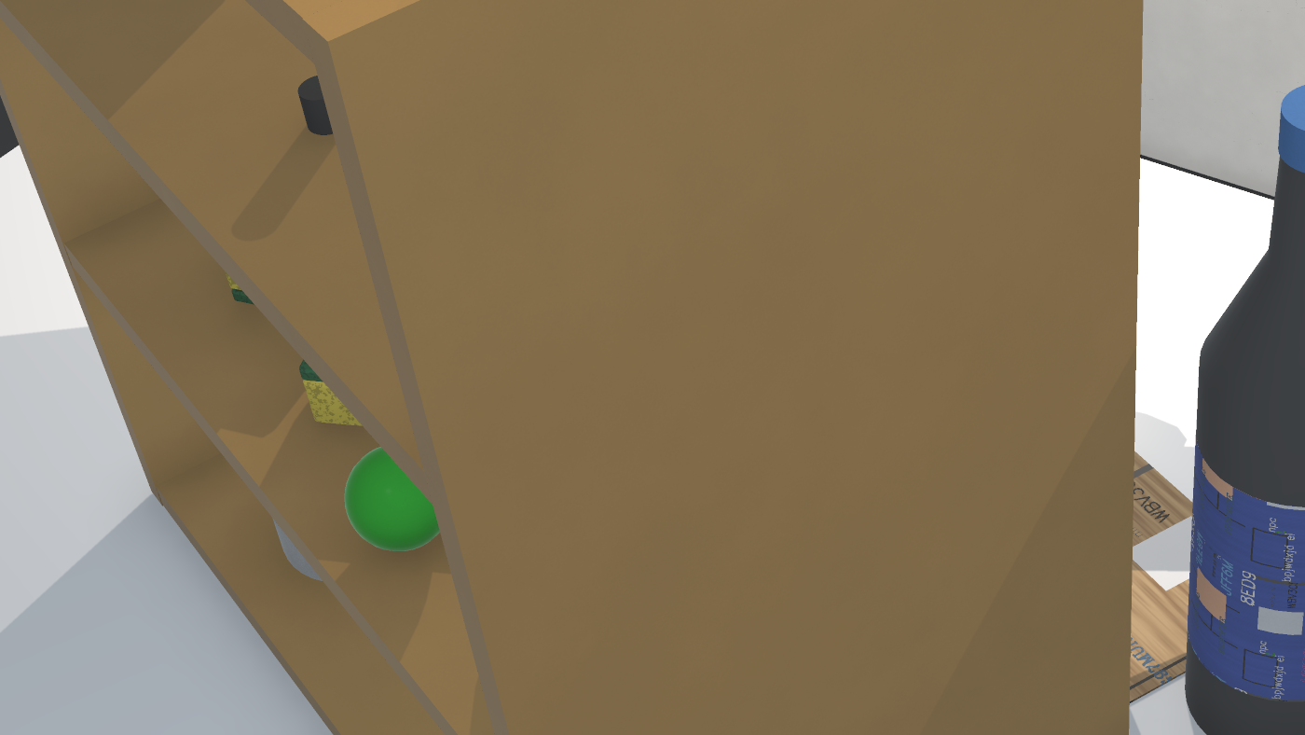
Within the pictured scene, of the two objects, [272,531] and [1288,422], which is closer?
[1288,422]

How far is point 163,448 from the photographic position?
1111 mm

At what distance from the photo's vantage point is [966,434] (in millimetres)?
761

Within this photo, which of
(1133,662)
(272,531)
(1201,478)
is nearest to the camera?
(1201,478)

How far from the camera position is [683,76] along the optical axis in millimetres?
608

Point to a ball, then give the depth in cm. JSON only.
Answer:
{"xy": [388, 505], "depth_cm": 81.9}

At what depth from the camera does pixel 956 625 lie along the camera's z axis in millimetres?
817

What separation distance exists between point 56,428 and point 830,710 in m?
0.546

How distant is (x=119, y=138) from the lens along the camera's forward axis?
0.805 metres

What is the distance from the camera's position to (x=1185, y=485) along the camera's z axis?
1.054 m

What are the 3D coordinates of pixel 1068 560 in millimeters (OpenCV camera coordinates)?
(154, 71, 837)

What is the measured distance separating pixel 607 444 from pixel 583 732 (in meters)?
0.114

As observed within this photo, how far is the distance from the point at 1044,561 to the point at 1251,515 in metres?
0.082

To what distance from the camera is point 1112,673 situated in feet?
2.943

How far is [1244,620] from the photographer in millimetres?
881

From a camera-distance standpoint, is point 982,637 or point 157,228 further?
point 157,228

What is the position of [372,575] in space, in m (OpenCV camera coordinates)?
(-0.104, 0.077, 0.839)

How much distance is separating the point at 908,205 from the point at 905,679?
208mm
